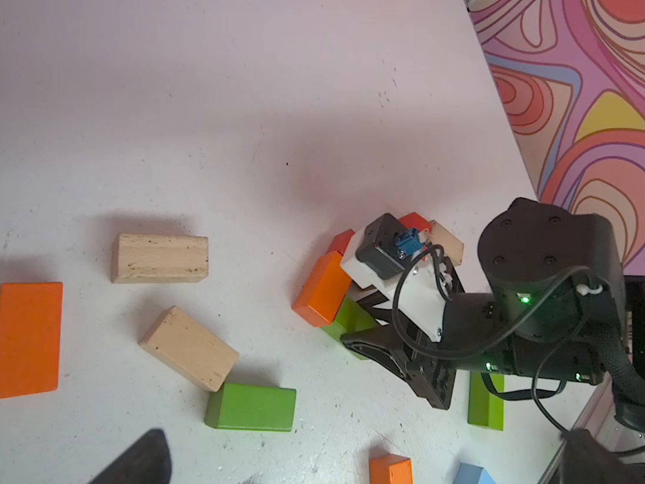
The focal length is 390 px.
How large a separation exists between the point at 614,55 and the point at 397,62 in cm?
37.5

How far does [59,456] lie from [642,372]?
0.356m

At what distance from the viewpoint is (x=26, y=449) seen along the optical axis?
25.7 centimetres

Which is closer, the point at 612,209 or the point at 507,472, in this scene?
the point at 507,472

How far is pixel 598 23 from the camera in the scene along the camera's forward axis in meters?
0.590

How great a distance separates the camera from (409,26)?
1.870 feet

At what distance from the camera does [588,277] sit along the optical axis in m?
0.190

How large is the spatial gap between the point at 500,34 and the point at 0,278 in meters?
0.813

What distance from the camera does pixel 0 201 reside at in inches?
10.86

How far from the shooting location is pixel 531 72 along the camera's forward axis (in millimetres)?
693

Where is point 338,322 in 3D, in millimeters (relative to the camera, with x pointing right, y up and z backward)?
(16, -68, -361)

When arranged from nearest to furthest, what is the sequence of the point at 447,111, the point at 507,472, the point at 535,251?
the point at 535,251 → the point at 507,472 → the point at 447,111

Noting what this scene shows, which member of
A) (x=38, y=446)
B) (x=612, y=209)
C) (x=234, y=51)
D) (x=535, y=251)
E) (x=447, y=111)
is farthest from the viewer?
(x=612, y=209)

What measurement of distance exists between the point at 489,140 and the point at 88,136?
21.86 inches

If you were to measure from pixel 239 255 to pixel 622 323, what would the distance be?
0.927 ft

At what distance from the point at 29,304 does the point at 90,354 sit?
0.173 feet

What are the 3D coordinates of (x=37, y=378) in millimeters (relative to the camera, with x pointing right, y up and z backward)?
(-161, -72, -243)

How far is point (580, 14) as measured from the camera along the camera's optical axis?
608mm

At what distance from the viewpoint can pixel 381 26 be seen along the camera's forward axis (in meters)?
0.535

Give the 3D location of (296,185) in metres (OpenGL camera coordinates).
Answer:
(-0.024, 0.055, -0.401)

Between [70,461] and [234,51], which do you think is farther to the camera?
[234,51]

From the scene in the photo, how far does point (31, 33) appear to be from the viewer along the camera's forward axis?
307 millimetres

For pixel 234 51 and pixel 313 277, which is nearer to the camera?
pixel 313 277
